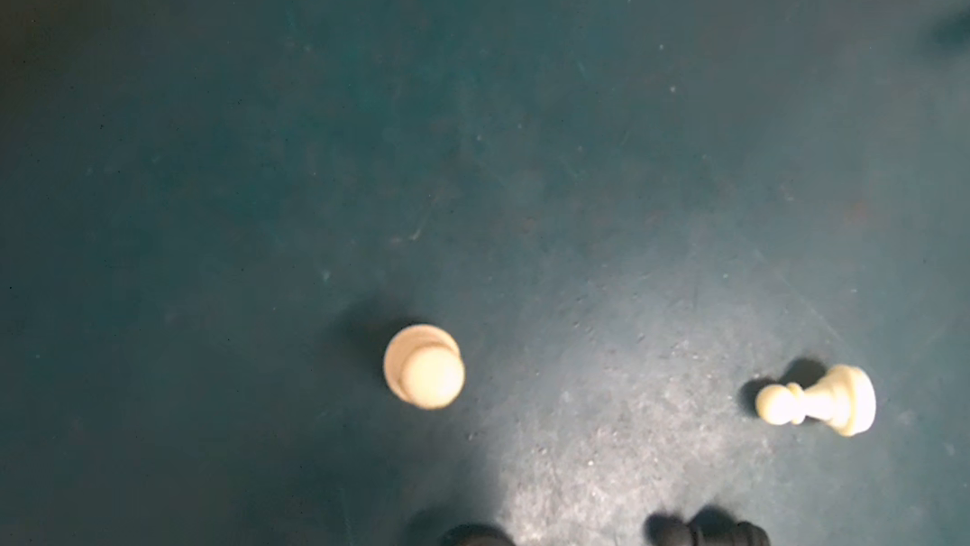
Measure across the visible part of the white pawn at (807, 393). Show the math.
Physical span ≈ 2.5 cm
Edges: (765, 387), (875, 405)
Span in pixels = √((875 - 765)² + (405 - 387)²) = 111 px
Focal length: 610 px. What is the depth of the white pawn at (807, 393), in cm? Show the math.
Depth = focal length · physical span / span in pixels = 610 · 2.5 / 111 = 13.7 cm
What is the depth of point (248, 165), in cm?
12.0
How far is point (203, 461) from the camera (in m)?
0.120
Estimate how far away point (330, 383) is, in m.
0.125
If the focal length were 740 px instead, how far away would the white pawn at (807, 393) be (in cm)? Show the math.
Depth = focal length · physical span / span in pixels = 740 · 2.5 / 111 = 16.7 cm
